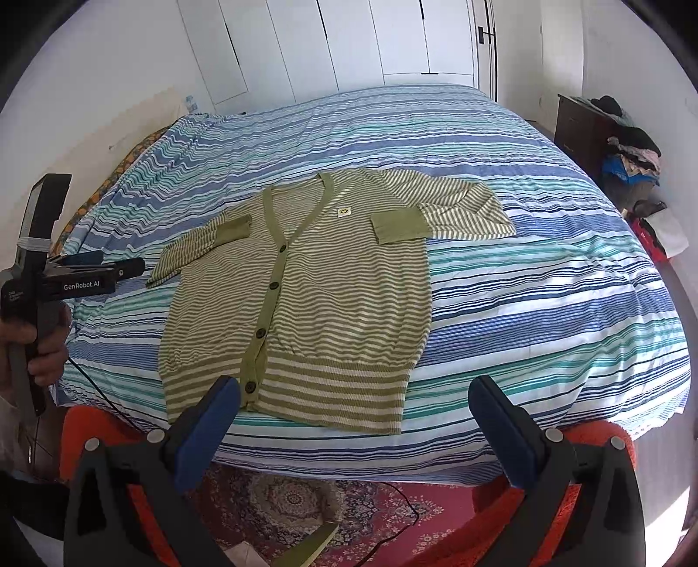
Which is nearer to the camera, would you say: point [293, 99] or point [410, 510]?
(A) point [410, 510]
(B) point [293, 99]
-> A
how far apart point [324, 506] and point [410, 510]
(A) 22.9 cm
(B) 12.9 cm
(C) 40.4 cm
-> A
From where the camera is, is point [384, 229] the more distant one compared to point [324, 506]?
(A) Yes
(B) No
-> B
Give me the range from the camera to point [242, 97].
(A) 174.2 cm
(B) 267.4 cm
-> A
Point [155, 226] is how far from the camera?
(A) 66.6 cm
(B) 32.7 cm
(C) 135.3 cm
(D) 275.1 cm
-> A
Depth reading at point [461, 102]?
(A) 178.0 cm
(B) 736.1 cm
(C) 362.0 cm
(D) 87.5 cm
-> D
What distance separates point [384, 229] from point [293, 99]?
(A) 101.3 cm
(B) 221.5 cm
-> B
